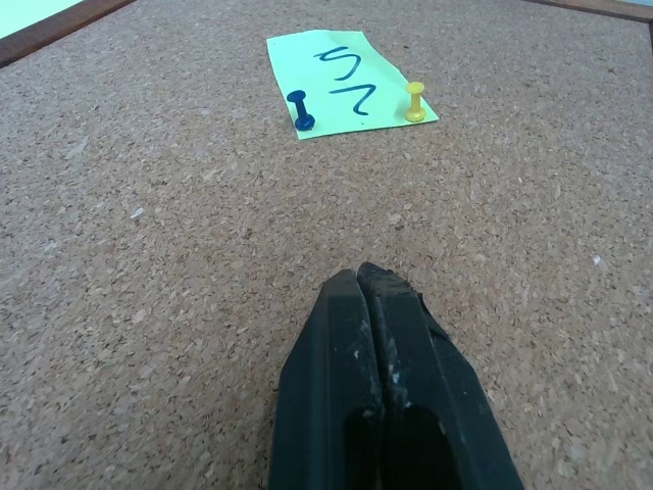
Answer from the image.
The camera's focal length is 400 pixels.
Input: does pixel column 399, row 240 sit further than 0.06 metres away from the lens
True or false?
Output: true
